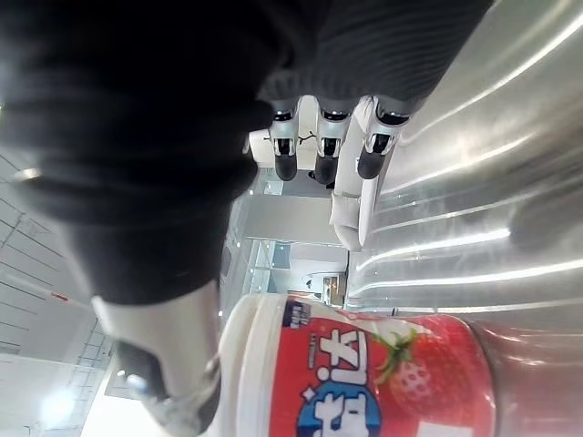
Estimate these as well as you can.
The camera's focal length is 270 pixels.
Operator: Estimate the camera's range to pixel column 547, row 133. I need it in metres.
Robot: Close to 0.123 m.
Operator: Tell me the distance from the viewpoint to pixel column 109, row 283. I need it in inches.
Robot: Depth: 2.3 in.
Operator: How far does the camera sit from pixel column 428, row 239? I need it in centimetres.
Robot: Estimated at 20.6 cm.
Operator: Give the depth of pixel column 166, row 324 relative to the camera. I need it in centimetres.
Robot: 6.5 cm.
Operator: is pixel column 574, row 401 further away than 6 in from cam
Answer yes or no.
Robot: No
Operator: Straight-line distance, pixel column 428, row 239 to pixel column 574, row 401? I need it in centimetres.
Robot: Best guess: 12.9 cm.
